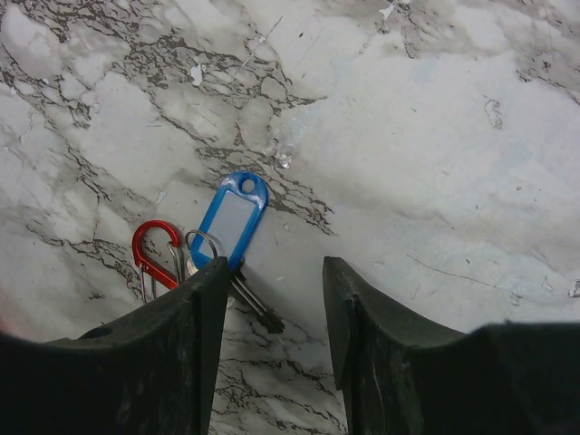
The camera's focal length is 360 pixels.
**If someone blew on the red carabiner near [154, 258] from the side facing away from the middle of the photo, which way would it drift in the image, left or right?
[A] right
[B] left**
A

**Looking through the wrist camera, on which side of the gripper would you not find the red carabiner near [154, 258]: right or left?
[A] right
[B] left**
A

